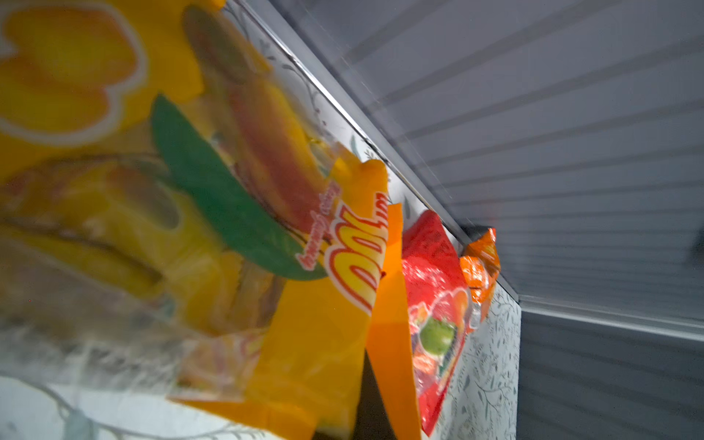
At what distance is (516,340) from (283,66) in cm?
82.2

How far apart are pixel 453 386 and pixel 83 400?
43.3 cm

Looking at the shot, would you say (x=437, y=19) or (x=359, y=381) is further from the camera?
(x=437, y=19)

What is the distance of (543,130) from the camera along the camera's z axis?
0.805ft

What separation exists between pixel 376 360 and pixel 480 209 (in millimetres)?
378

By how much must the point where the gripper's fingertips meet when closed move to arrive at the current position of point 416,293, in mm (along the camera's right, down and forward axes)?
(63, 15, 147)

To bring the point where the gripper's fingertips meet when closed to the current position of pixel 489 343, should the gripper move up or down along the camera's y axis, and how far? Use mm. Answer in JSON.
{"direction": "down", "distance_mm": 191}

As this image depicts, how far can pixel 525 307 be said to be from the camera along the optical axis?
0.80 meters

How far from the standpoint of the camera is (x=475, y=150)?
297mm

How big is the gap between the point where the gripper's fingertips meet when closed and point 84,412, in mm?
129

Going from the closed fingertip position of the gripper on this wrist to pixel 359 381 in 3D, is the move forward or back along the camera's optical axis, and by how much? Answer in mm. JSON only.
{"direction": "back", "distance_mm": 21}

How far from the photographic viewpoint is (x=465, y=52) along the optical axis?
0.20 m

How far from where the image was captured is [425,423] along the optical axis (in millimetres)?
253

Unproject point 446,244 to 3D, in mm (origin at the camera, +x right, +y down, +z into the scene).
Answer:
(101, 24, 267)

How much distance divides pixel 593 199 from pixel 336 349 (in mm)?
396

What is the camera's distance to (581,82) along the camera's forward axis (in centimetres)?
19.7

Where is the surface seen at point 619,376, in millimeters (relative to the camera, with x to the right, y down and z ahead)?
(671, 366, 617)

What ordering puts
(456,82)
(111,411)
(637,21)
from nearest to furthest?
(111,411) < (637,21) < (456,82)

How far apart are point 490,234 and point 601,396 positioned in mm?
577

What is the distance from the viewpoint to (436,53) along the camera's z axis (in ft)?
0.69

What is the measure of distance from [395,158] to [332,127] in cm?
11.0

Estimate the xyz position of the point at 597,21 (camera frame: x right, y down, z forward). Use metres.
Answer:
(0.161, -0.123, 0.162)

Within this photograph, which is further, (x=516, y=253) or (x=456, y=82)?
(x=516, y=253)

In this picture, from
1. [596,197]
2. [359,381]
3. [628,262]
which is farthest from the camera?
[628,262]

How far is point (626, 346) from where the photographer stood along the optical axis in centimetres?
63.0

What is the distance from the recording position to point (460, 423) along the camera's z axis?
0.40 meters

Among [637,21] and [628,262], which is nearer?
[637,21]
